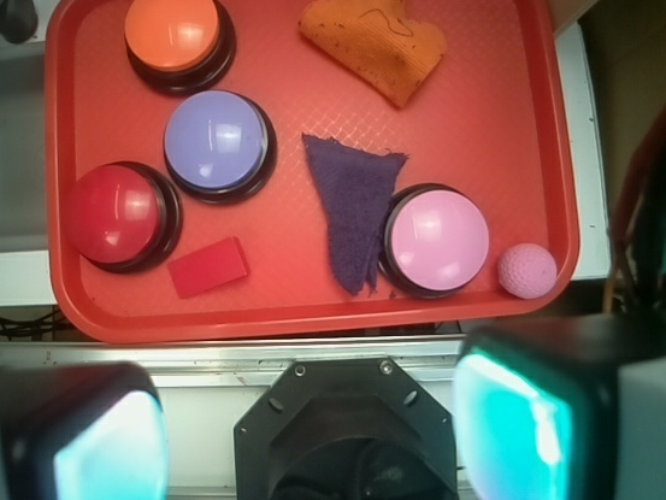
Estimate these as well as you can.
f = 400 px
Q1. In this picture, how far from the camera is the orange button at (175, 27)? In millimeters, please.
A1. Approx. 278 millimeters

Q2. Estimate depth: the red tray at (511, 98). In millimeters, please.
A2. Approx. 333 millimeters

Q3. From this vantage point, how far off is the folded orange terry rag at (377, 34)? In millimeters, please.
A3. Approx. 279 millimeters

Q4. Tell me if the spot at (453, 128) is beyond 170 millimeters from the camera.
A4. Yes

